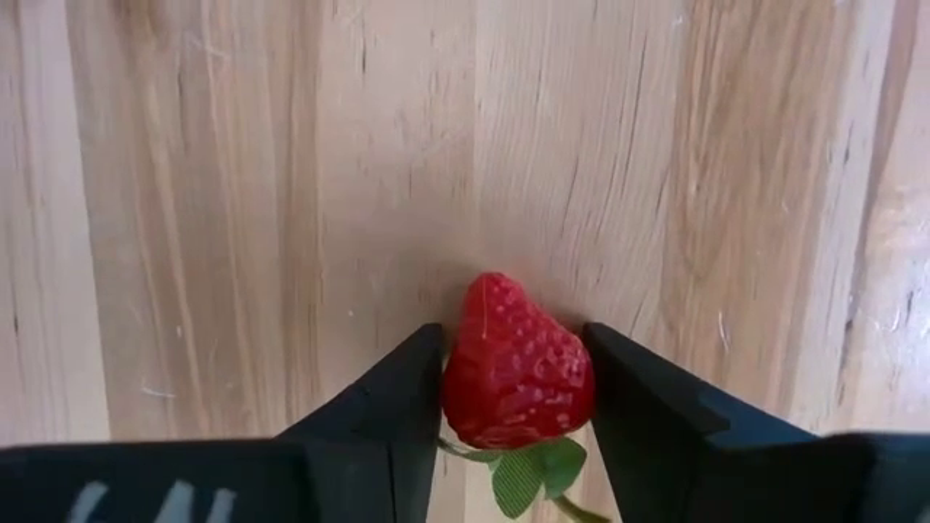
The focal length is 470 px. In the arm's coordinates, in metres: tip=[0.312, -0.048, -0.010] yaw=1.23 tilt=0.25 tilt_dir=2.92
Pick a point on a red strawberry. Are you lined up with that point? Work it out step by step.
Red strawberry: at (518, 379)
Where the gripper would land: (518, 343)
Offset right in the image ≈ -0.001 m
Offset up in the image ≈ 0.001 m
Image right, in the arm's axes = (cos(yaw), sin(yaw)) = (cos(1.23), sin(1.23)) = (0.334, 0.942)
Image up, in the arm's axes = (-sin(yaw), cos(yaw)) = (-0.942, 0.334)
Move = offset right * image right + offset up * image up = -0.001 * (0.334, 0.942) + 0.001 * (-0.942, 0.334) = (-0.001, -0.001) m
Target = tip + move = (0.312, -0.048) + (-0.001, -0.001) = (0.311, -0.049) m
Distance to move = sqrt((-0.001)^2 + (-0.001)^2) = 0.001 m
Lined up (within 0.02 m)? 0.001 < 0.02, so yes
